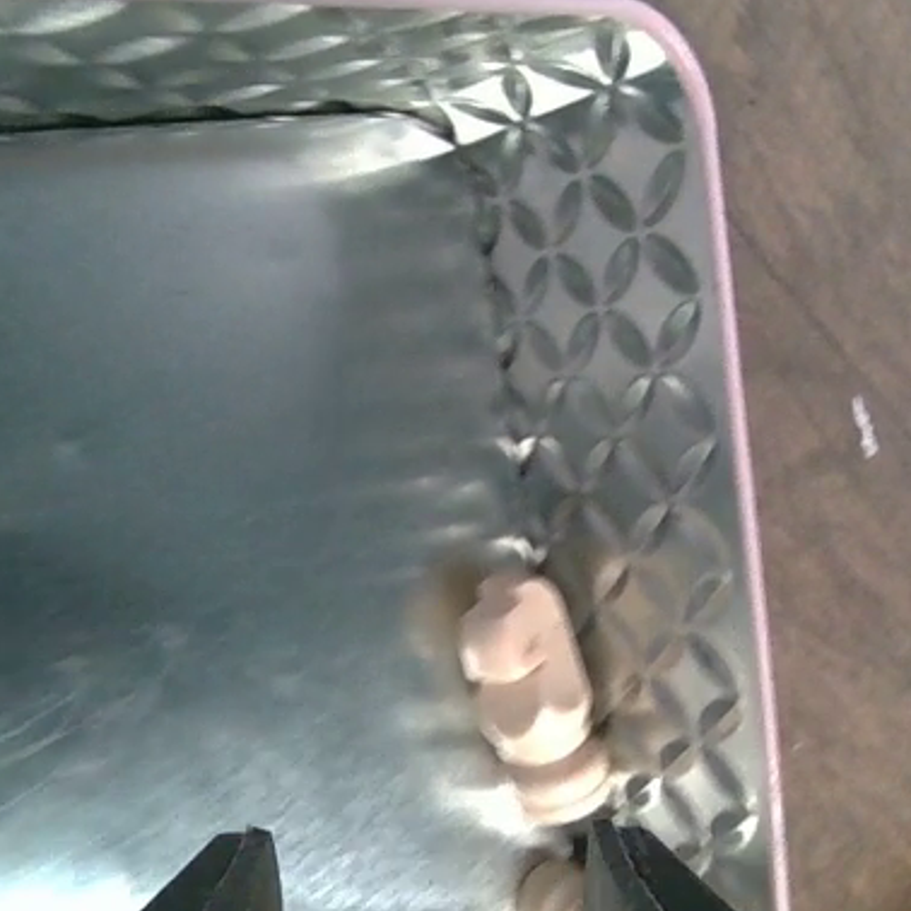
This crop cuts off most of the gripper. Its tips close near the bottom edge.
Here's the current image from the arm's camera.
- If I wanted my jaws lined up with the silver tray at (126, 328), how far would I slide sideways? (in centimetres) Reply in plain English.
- Something like 4.0 cm left.
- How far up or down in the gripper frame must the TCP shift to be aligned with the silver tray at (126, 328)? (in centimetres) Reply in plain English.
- Just 4.5 cm up.
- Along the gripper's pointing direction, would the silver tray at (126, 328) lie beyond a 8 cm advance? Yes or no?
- no
